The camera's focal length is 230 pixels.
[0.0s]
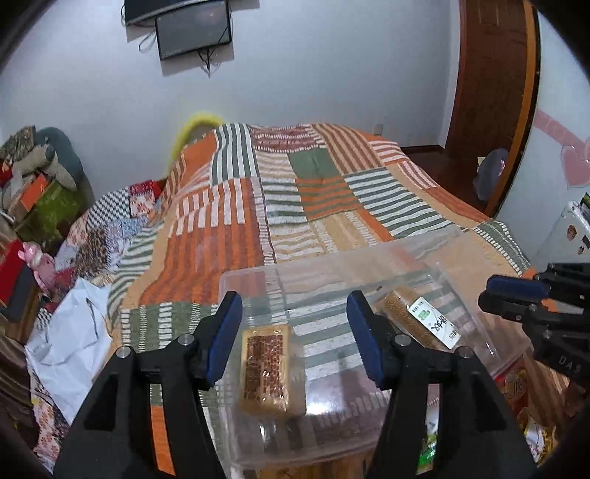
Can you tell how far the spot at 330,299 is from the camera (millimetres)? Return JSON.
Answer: {"value_mm": 246}
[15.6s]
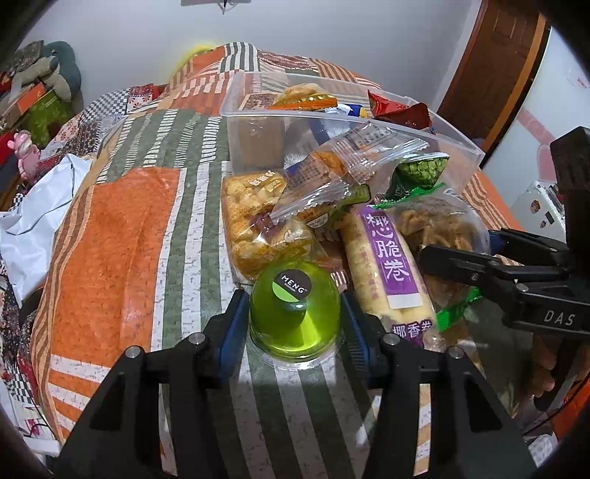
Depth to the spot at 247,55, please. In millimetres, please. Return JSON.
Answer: {"value_mm": 458}
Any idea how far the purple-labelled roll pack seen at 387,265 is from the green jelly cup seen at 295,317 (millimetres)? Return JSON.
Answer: {"value_mm": 64}
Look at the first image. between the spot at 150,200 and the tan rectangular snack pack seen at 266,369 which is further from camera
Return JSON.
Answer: {"value": "spot at 150,200"}
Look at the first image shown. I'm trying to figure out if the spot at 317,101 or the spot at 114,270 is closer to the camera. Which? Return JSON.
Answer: {"value": "spot at 114,270"}
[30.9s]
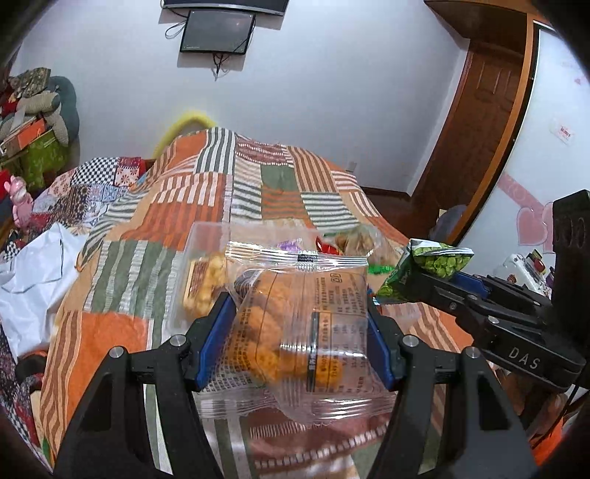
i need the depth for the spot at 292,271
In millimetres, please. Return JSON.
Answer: {"value_mm": 124}
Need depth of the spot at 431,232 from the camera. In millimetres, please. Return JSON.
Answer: {"value_mm": 1677}
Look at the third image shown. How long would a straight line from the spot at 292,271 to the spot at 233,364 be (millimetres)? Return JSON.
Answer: {"value_mm": 59}
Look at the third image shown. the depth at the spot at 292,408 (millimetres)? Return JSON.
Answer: {"value_mm": 84}
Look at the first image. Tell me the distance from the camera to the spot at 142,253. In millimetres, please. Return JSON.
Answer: {"value_mm": 356}
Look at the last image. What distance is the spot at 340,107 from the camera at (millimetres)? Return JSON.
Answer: {"value_mm": 1439}
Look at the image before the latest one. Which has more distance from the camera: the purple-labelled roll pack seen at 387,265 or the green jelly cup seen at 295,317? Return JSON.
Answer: {"value": "purple-labelled roll pack"}
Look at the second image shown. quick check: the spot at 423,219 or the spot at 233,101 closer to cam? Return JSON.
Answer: {"value": "spot at 423,219"}
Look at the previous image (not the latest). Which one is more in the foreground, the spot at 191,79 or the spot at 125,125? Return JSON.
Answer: {"value": "spot at 125,125"}
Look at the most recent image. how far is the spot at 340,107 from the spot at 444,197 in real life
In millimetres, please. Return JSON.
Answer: {"value_mm": 1274}
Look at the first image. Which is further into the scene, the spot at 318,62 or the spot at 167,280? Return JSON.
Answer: {"value": "spot at 318,62"}
